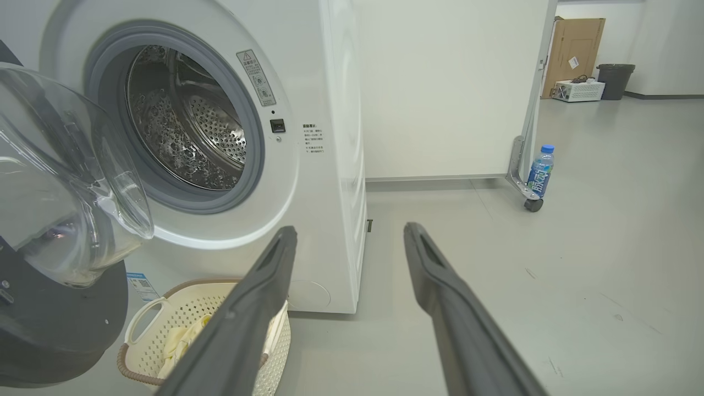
The camera's distance to the washing machine near (335, 182) comes out to 45.4 cm.
The picture puts the bare grey floor near (578, 285) at a depth of 66.2 cm.
The camera depth at the spot at pixel (608, 284) is 65.3 cm.
The spot at pixel (597, 284) is at a depth of 65.6 cm.
distance from the cardboard box near (575, 47) to the spot at pixel (608, 284) is roughly 280.5 cm
The cardboard box near (575, 47) appears at a camera distance of 243.5 cm.
